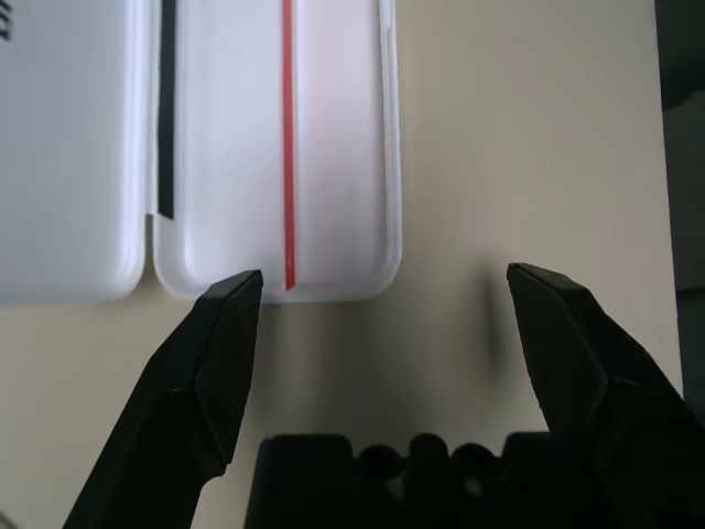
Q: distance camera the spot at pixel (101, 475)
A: 63 mm
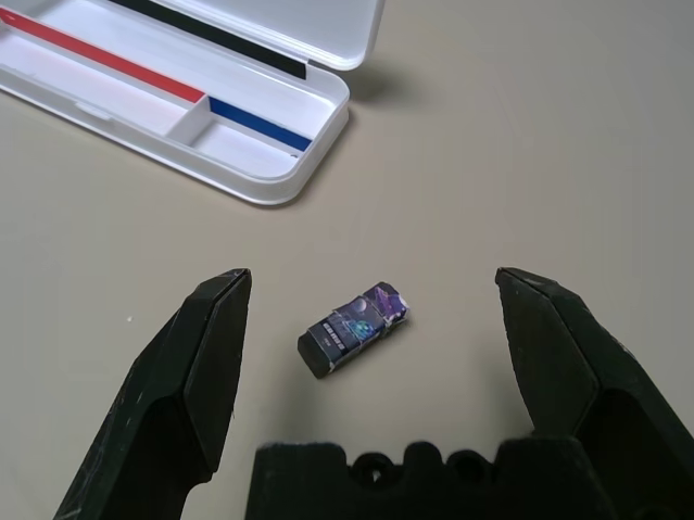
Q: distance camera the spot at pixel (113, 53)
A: 217 mm
